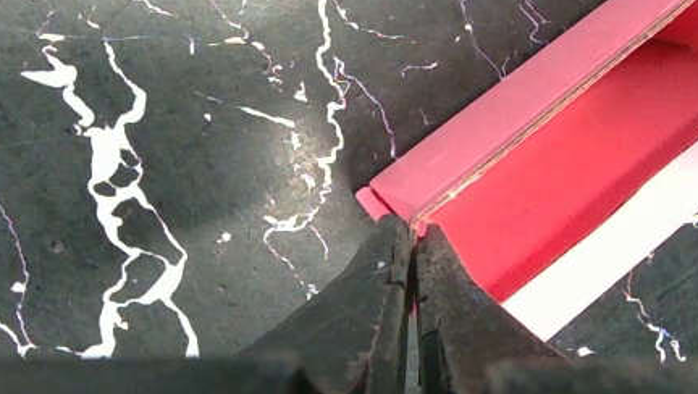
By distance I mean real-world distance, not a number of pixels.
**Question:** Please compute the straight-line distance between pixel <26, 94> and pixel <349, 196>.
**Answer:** 4.0 inches.

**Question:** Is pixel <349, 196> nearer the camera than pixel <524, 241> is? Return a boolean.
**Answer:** False

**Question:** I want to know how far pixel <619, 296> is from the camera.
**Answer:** 10.9 inches.

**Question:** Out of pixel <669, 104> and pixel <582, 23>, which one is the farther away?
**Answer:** Pixel <582, 23>.

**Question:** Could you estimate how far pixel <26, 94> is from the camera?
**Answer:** 8.1 inches.

